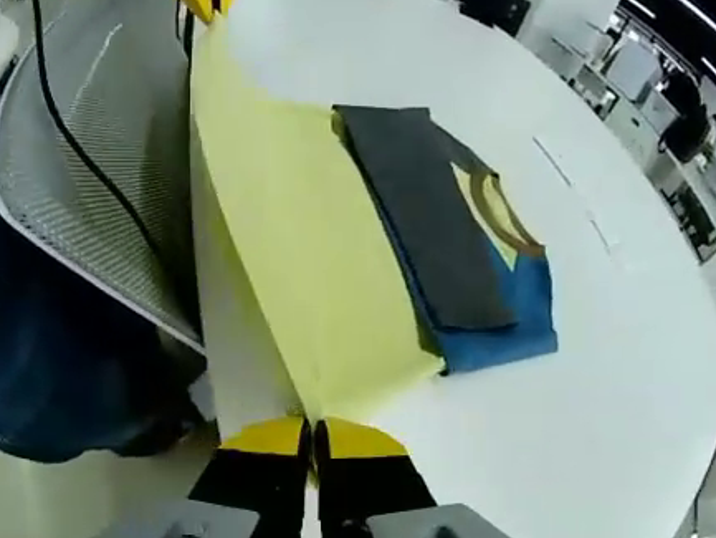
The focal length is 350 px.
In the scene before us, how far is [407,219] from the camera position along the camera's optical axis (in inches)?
12.93

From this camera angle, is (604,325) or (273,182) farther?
(604,325)

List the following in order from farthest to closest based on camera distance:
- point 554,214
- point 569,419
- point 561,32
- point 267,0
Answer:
point 561,32
point 267,0
point 554,214
point 569,419

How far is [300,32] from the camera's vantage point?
521 millimetres

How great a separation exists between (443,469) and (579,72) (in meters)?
3.230

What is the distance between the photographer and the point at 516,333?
0.295 metres

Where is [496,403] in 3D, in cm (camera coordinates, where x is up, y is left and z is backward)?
(-11.2, -11.9, -26.4)

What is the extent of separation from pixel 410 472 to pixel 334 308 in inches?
7.25

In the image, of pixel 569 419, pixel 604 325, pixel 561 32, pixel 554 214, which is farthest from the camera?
pixel 561 32

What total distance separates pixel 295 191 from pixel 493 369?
0.235m

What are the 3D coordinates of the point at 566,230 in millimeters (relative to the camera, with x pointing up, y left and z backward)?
(49, -295, -428)

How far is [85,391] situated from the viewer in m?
0.227

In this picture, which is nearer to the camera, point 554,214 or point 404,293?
point 404,293

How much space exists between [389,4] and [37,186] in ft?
3.428

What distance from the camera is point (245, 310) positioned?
8.86 inches

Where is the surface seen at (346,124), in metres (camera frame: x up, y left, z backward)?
(0.162, 0.010, -0.372)

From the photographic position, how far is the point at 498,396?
0.878 feet

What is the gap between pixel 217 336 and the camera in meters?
0.218

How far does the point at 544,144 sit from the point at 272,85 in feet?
1.602

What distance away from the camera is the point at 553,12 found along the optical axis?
1.884m

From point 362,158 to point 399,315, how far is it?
171 mm

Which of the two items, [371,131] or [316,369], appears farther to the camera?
[371,131]

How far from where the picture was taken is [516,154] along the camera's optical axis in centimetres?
49.1
